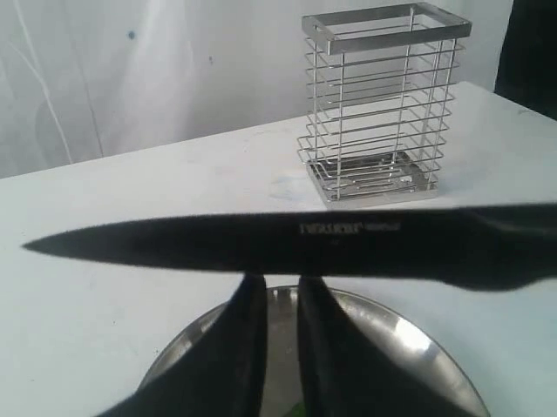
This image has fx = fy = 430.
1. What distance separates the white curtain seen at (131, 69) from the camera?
65.5 cm
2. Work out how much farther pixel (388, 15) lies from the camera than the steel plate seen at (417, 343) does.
16.0 cm
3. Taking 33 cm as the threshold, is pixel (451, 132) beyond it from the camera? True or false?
true
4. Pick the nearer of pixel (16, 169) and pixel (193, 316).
pixel (193, 316)
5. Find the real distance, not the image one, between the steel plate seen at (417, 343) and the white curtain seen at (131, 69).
55.4 cm
